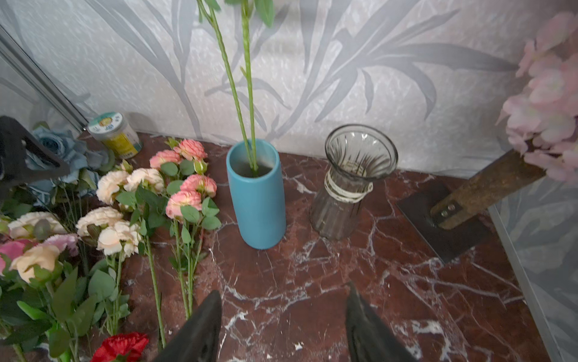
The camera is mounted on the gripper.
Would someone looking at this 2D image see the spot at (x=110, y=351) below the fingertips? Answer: Yes
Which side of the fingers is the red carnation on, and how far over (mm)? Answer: 235 mm to the left
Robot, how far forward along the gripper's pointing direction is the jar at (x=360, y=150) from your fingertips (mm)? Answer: 247 mm
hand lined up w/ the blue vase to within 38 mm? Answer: No
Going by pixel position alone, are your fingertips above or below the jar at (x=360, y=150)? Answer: Below
